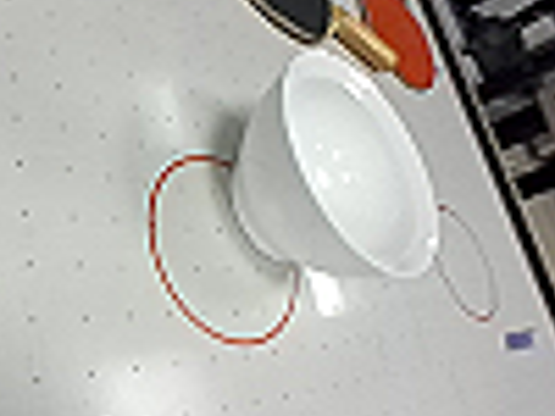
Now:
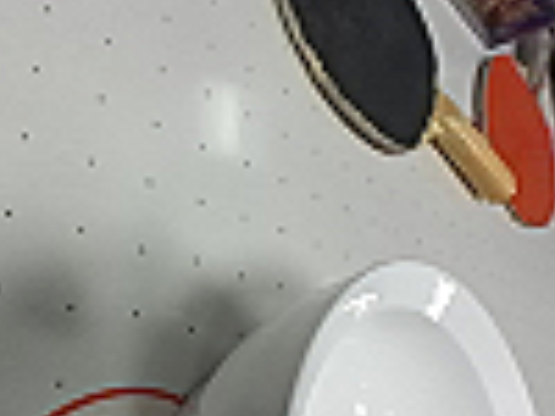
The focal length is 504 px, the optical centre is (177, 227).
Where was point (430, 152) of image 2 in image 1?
[334, 42]
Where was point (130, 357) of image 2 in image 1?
[200, 143]
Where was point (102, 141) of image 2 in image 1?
[153, 40]
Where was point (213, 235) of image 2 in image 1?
[221, 88]
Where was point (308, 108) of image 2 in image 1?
[252, 19]
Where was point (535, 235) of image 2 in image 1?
[425, 96]
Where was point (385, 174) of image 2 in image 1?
[310, 57]
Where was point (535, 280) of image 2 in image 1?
[431, 125]
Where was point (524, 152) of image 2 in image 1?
[402, 39]
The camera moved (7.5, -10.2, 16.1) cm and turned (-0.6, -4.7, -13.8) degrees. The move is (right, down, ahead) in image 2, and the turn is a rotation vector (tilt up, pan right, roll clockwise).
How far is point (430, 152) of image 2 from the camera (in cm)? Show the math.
Match in image 1: (334, 42)
Lens distortion: small
With the camera's turn undone = (334, 42) rotated by (0.6, 4.7, 13.8) degrees = (423, 79)
Disparity in y = 79 - 152 = -73 px
Pixels from centre = 79 - 227 = -148 px
Depth = (focal length * move down - pixels from centre * move ahead) / disparity = (504 * (-10.2) - (-148) * 16.1) / (-73) = (-5140.8 - (-2382.8)) / (-73) = -2758 / (-73) = 37.8 cm
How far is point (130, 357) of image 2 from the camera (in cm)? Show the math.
Match in image 1: (200, 143)
Lens distortion: small
With the camera's turn undone = (200, 143) rotated by (0.6, 4.7, 13.8) degrees = (262, 150)
Disparity in y = 150 - 357 = -207 px
Pixels from centre = 150 - 227 = -77 px
Depth = (focal length * move down - pixels from centre * move ahead) / disparity = (504 * (-10.2) - (-77) * 16.1) / (-207) = (-5140.8 - (-1239.7)) / (-207) = -3901.1 / (-207) = 18.8 cm
